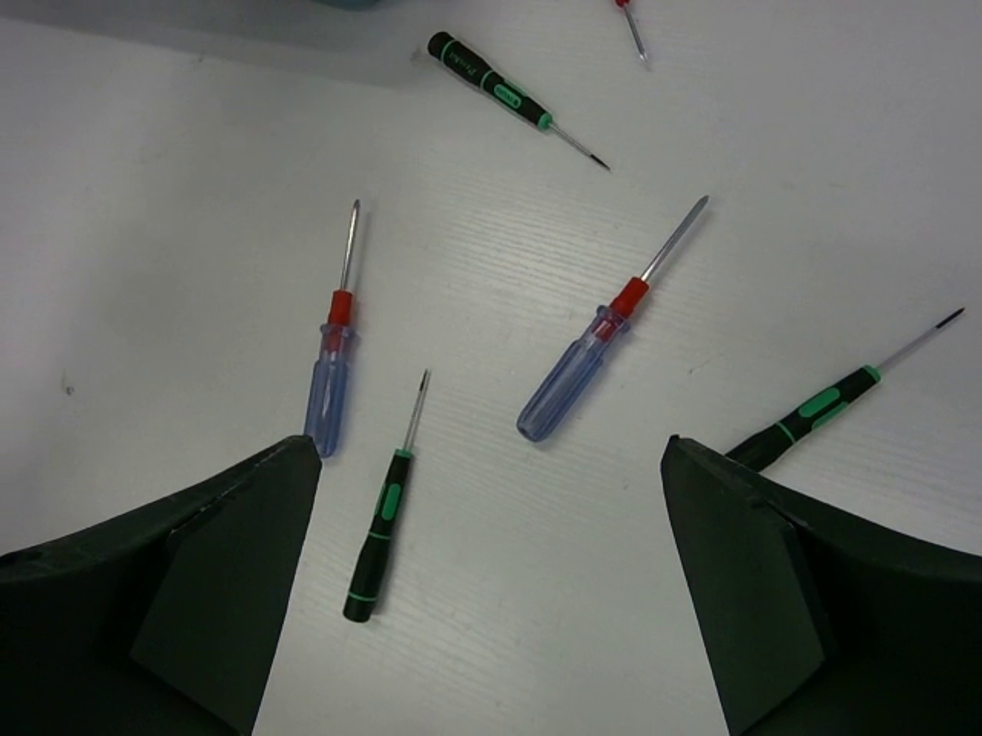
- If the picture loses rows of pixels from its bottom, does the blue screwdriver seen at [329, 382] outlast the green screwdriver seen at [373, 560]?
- yes
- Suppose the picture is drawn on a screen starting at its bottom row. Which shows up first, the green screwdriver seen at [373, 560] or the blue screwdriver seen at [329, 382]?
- the green screwdriver
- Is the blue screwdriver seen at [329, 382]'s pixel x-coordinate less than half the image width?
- yes
